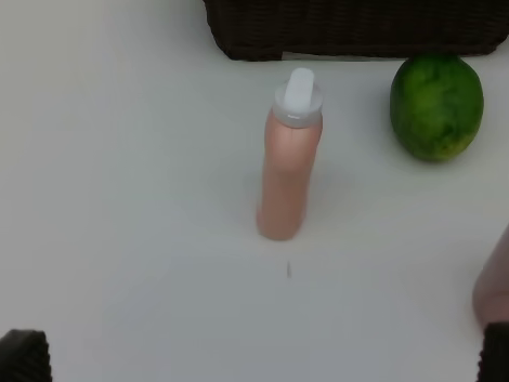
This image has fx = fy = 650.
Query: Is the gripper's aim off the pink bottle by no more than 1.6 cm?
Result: Nope.
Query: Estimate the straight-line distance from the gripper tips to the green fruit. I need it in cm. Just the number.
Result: 34.3
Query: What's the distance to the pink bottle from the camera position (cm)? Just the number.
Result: 34.9
